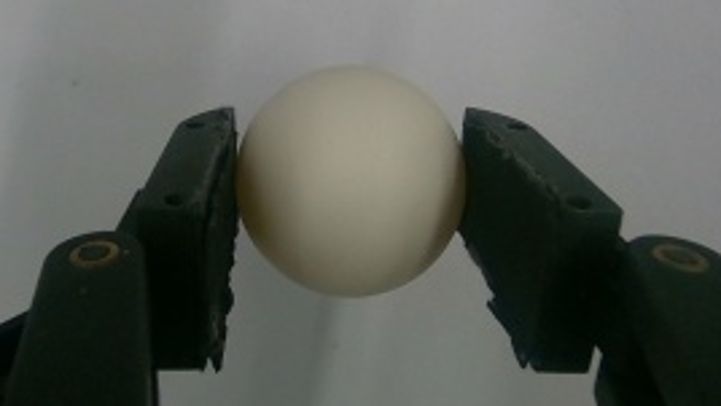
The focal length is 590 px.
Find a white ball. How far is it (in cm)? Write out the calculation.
Pixel: (348, 181)
Edge pixels: (240, 182), (464, 182)
Apparent size = 464 − 240 = 224 px
Actual size ≈ 3.3 cm
Distance = focal length × actual size / apparent size = 590 × 3.3 / 224 = 8.7 cm
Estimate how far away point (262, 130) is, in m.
0.09
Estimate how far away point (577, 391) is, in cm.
15.7
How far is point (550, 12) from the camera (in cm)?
16.3
